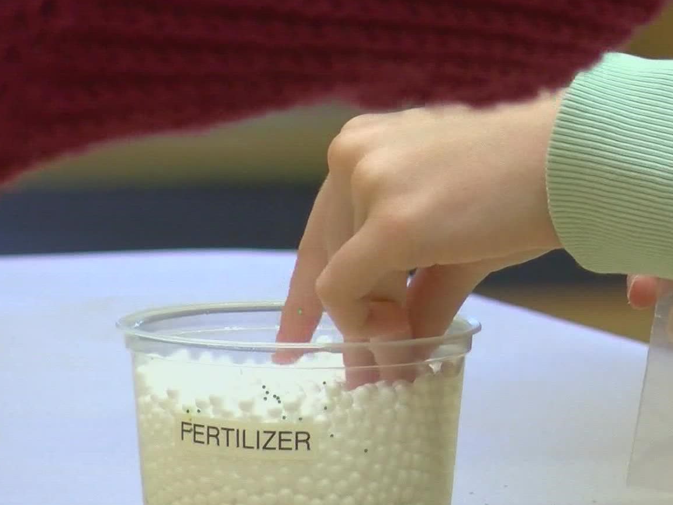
approx. length of the plastic container rim - 11.4 cm
distance from the plastic container rim at <234, 308> to the ribbed sweatshirt cuff at <634, 161> - 14.7 cm
the ribbed sweatshirt cuff range from camera - 61.5 cm
